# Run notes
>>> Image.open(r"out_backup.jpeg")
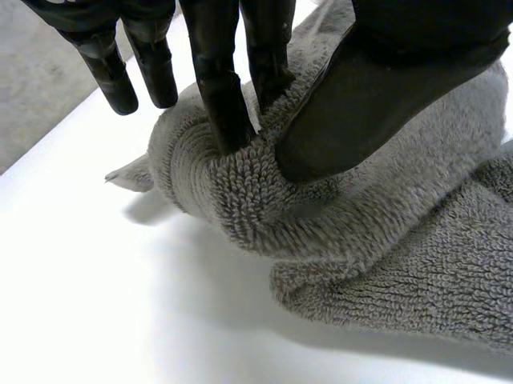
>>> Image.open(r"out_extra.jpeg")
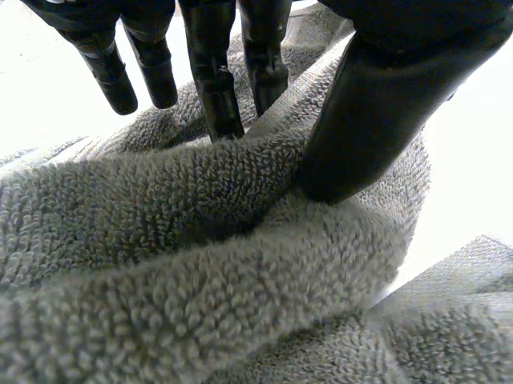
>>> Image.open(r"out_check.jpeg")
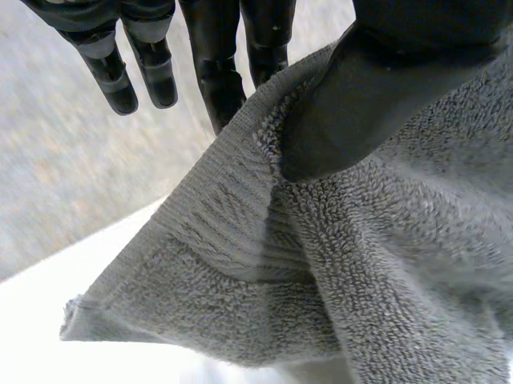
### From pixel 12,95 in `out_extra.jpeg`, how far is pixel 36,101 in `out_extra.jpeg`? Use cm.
About 6.5cm.

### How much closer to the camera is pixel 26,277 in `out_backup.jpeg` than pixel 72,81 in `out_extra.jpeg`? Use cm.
21.6cm.

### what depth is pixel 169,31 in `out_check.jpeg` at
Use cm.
About 64.3cm.

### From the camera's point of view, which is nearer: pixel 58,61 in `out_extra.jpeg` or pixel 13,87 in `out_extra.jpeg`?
Pixel 13,87 in `out_extra.jpeg`.

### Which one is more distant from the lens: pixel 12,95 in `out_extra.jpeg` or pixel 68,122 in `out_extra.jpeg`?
Pixel 12,95 in `out_extra.jpeg`.

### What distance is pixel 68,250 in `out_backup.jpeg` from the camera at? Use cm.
About 36.3cm.

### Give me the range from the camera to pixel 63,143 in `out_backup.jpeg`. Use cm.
About 56.9cm.

